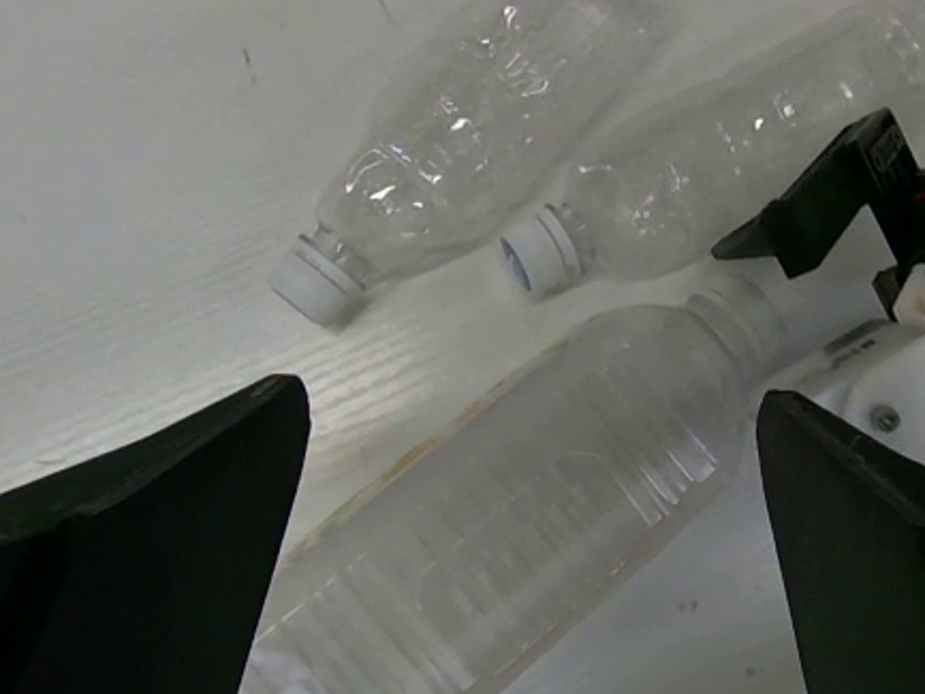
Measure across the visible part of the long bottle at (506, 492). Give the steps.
Physical size ≈ 7.7 cm
Endpoints: (454, 434), (601, 598)
Apparent size = sqrt((601 - 454)^2 + (598 - 434)^2) = 220 px
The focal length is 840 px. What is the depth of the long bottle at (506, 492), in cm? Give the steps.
Depth = focal length * physical size / apparent size = 840 * 7.7 / 220 = 29.4 cm
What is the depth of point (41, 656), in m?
0.076
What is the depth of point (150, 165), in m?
0.346
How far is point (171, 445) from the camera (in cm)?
10.8
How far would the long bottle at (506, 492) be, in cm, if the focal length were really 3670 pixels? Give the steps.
Depth = focal length * physical size / apparent size = 3670 * 7.7 / 220 = 128.4 cm
